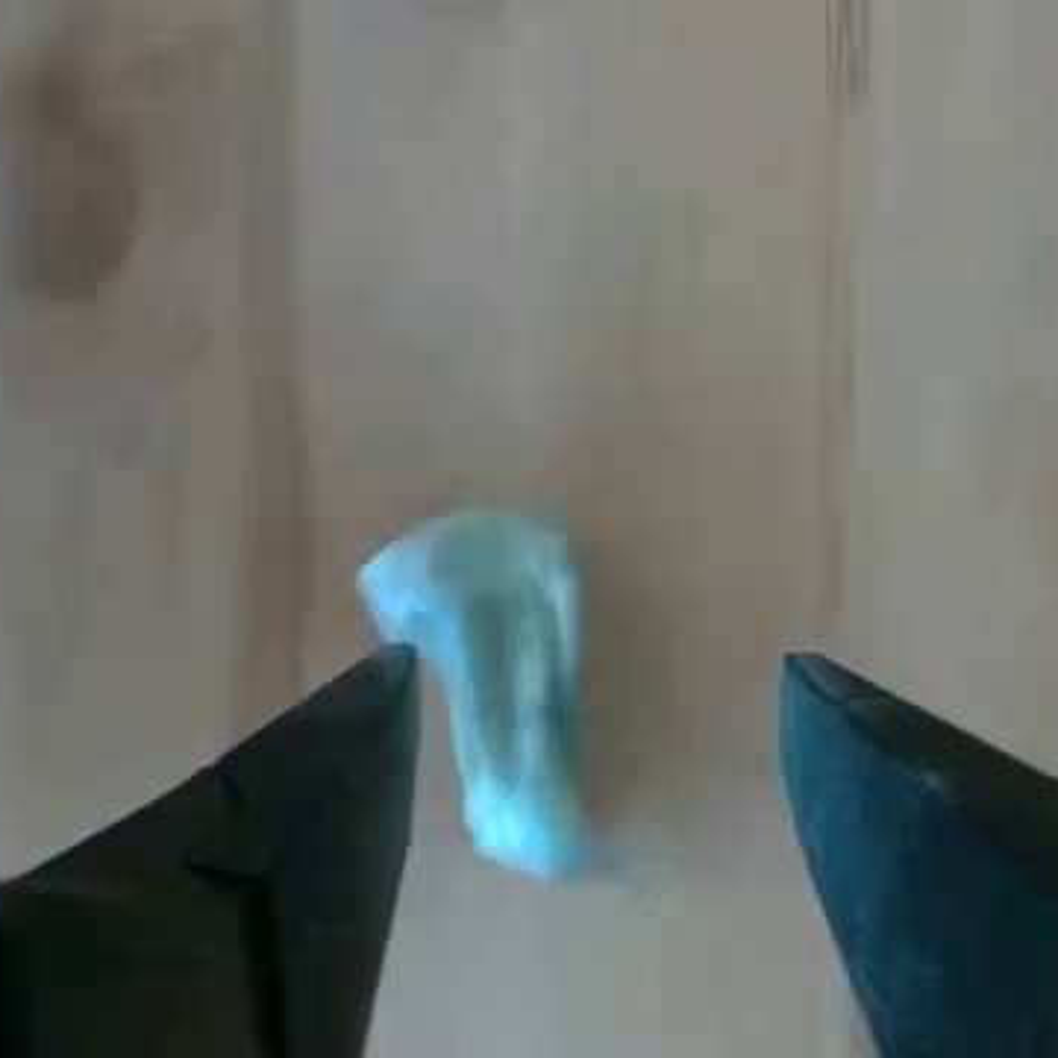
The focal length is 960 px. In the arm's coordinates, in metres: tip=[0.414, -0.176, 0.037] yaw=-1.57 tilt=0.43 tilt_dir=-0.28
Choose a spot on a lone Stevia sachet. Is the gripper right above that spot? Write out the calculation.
Lone Stevia sachet: pixel (495, 692)
Spot straight below the gripper: (582, 690)
Error right in the picture ~ -0.012 m
Error up in the picture ~ 0.000 m
Picture right, in the arm's axes = (cos(yaw), sin(yaw)) = (cos(-1.57), sin(-1.57)) = (0.001, -1.000)
Picture up, in the arm's axes = (-sin(yaw), cos(yaw)) = (1.000, 0.001)
Move = error right * picture right + error up * picture up = -0.012 * (0.001, -1.000) + 0.000 * (1.000, 0.001) = (0.000, 0.012) m
New position = tip + move = (0.414, -0.176) + (0.000, 0.012) = (0.414, -0.164) m
Length of the move = sqrt(0.000**2 + 0.012**2) = 0.012 m
Lined up (within 0.02 m)? 0.012 < 0.02, so yes
